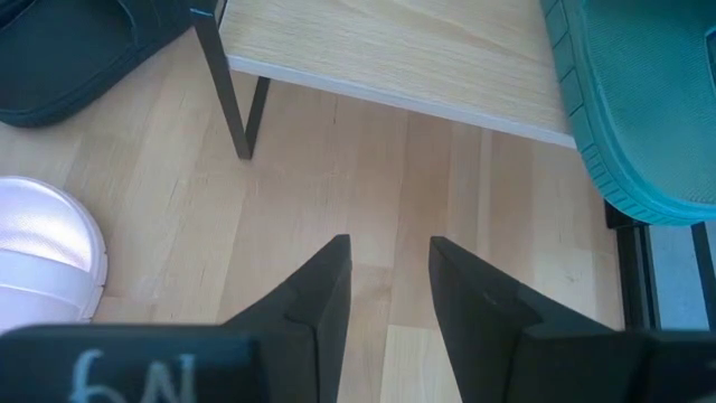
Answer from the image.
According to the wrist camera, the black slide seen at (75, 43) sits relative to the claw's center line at seven centimetres up.
